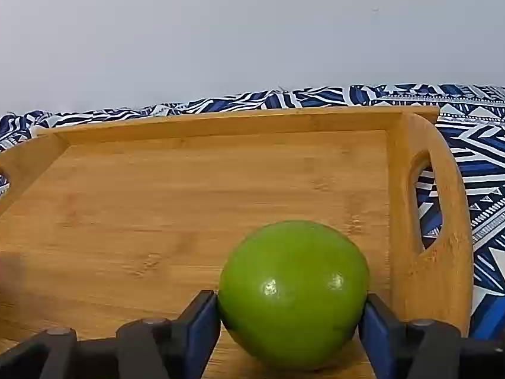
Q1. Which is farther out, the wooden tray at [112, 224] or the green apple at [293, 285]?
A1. The wooden tray.

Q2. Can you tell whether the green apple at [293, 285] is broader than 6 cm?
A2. No.

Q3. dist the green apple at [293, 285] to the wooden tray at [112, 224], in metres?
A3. 0.192 m.

